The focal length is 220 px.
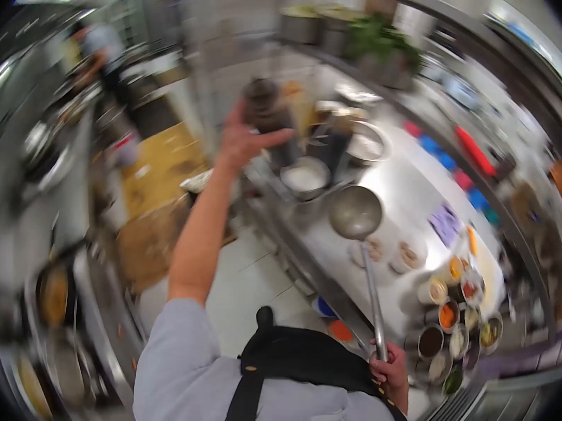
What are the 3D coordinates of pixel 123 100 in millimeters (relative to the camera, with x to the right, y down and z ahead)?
(-1868, -1284, 1819)

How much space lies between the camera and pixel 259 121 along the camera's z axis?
0.268 meters

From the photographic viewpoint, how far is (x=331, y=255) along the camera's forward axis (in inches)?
27.34

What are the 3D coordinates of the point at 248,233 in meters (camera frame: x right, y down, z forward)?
(-0.230, 0.165, 1.520)

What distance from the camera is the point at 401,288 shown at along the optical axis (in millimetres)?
665

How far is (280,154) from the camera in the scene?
1.430ft

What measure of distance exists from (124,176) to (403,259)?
2.185 meters

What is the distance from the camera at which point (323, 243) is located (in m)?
0.720

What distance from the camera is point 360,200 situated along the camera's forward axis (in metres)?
0.484

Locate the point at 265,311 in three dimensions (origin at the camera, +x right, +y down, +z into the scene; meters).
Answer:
(-0.098, 0.655, 1.298)

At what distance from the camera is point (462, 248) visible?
0.734 m

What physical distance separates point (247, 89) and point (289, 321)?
137.6 cm

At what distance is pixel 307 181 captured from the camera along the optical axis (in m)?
0.656

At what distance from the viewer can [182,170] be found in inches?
69.27
